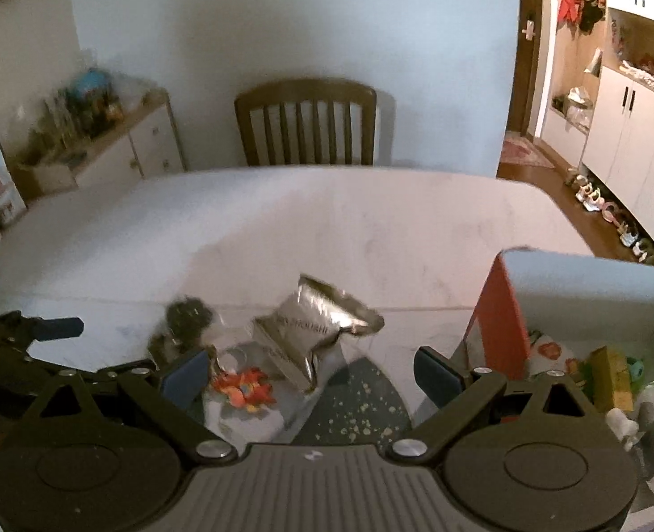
### the spot at (345,82) further than 40 centimeters from cam
Yes

### Find the depth of the spot at (64,307). Tell me briefly.
Approximately 33.9 centimeters.

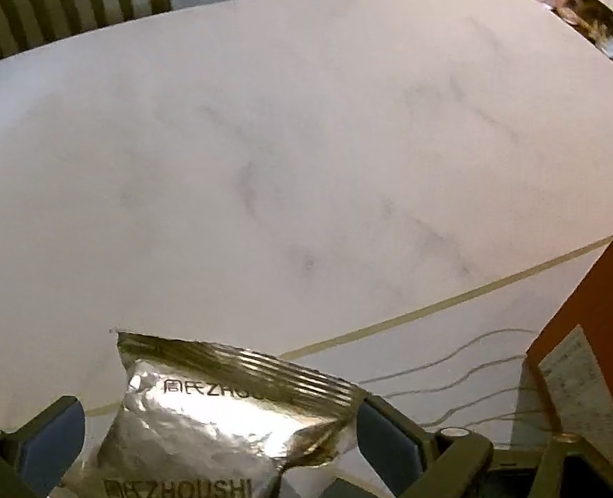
### the spot at (100,325) further than 10 centimeters from cam
Yes

### Find the depth of the spot at (104,188). Tell me briefly.
Approximately 25.5 centimeters.

